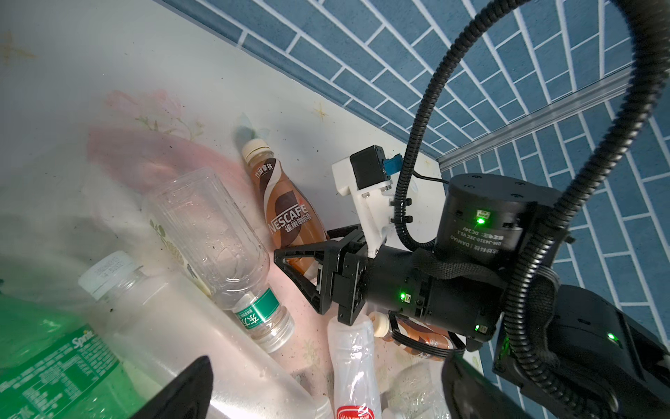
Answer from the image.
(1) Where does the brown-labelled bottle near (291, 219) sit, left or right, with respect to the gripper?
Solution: left
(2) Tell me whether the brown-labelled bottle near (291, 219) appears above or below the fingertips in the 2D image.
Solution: above
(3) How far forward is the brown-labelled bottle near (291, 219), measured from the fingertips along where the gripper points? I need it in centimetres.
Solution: 16cm
